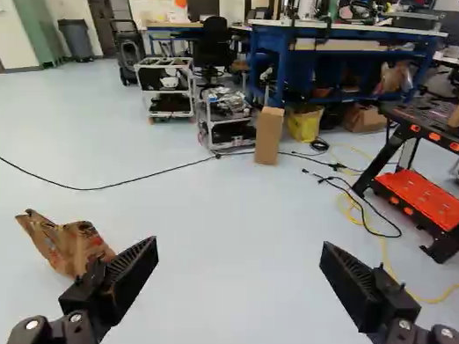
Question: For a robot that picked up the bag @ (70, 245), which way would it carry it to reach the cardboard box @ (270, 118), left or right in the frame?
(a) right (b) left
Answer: (a)

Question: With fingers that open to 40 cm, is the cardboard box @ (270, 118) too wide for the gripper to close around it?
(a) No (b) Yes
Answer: (a)

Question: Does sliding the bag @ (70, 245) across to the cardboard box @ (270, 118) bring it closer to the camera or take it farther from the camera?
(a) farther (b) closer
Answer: (a)

